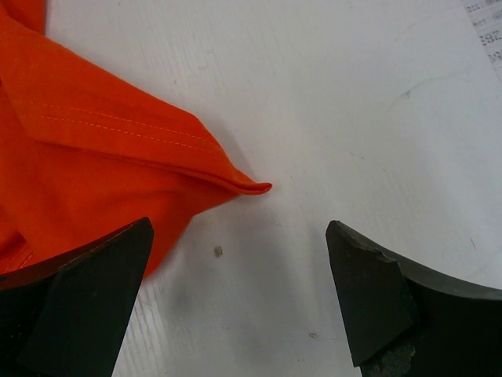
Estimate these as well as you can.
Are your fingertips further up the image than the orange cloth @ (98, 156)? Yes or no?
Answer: No
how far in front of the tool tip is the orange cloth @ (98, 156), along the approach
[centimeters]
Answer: Around 3.5 cm
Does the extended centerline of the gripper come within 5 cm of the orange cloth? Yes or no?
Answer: No
